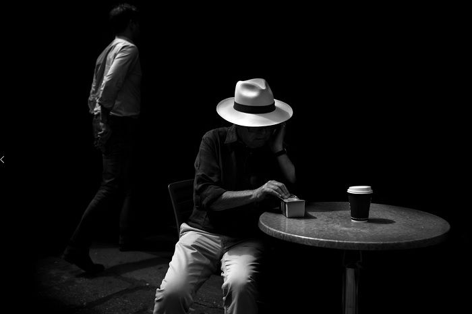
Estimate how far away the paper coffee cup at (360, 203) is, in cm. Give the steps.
Opposite edges: (359, 185), (359, 221)
True span: about 16.4 cm
Apparent span = 221 - 185 = 36 px
Focal length: about 480 px
Depth = focal length * true span / apparent span = 480 * 16.4 / 36 = 218.7 cm
